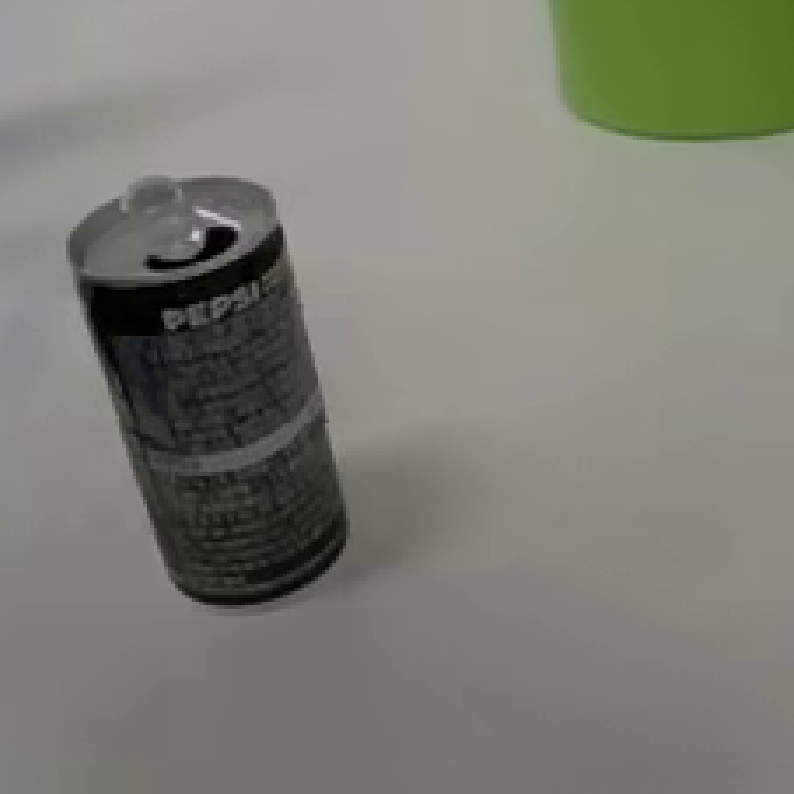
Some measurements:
Q: What's the can located at (197, 323)'s width?
A: 0.048 m
Q: How long is the can located at (197, 323) in reality?
A: 0.112 m
Q: The can located at (197, 323) — depth?
A: 0.318 m
